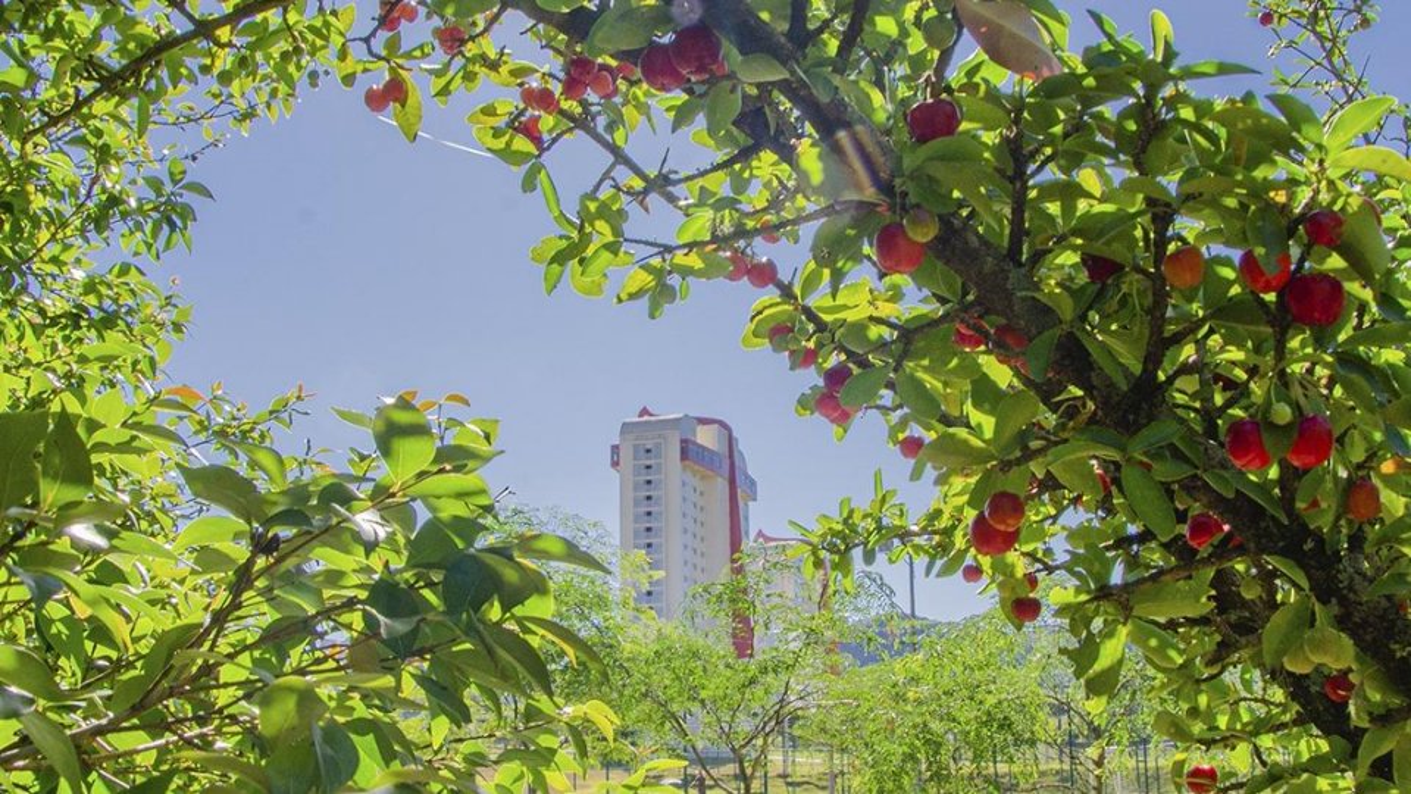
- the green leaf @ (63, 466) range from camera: 61.5 cm.
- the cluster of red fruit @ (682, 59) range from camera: 81.5 cm.
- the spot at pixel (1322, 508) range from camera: 85.0 cm.
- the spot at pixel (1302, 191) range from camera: 80.7 cm.
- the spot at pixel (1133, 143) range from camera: 79.3 cm.
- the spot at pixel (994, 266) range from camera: 84.0 cm.
